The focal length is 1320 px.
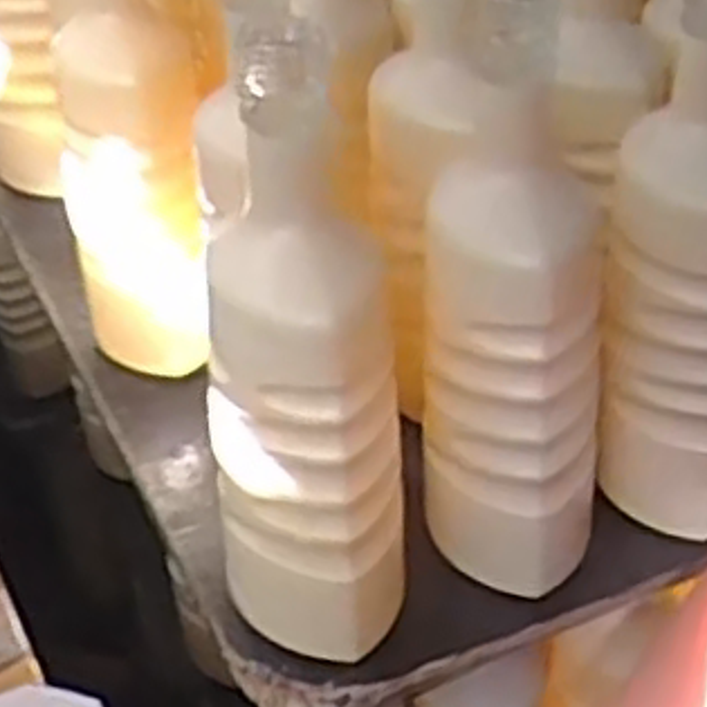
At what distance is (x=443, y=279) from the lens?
506mm

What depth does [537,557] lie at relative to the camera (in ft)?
1.81

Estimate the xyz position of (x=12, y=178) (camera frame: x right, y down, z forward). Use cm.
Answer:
(-23.3, -11.9, 93.3)

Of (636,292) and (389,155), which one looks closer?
(636,292)

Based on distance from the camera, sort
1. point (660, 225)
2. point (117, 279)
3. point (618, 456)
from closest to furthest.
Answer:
point (660, 225)
point (618, 456)
point (117, 279)

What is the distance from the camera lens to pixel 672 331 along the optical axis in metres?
0.53

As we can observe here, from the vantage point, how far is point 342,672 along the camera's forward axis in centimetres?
54.2

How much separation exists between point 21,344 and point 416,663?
2.427 ft

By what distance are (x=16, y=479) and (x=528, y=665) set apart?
0.74m

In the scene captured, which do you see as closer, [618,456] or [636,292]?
[636,292]

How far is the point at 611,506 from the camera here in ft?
2.01

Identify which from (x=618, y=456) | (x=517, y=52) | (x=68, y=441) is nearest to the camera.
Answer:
(x=517, y=52)

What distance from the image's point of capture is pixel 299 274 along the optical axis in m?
0.46

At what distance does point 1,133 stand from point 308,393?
1.703 feet

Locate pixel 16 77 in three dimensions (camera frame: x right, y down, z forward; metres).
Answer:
(-0.209, -0.171, 0.855)

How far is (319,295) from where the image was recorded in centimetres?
46.1

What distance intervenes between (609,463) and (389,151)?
0.17 m

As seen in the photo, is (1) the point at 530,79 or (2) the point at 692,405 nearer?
(1) the point at 530,79

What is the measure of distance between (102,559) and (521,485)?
2.671 feet

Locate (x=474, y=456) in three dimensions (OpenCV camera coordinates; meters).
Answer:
(0.050, 0.043, 0.542)

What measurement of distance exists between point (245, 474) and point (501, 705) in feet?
0.65

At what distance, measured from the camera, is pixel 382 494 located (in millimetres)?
499

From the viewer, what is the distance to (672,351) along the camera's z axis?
1.762 feet
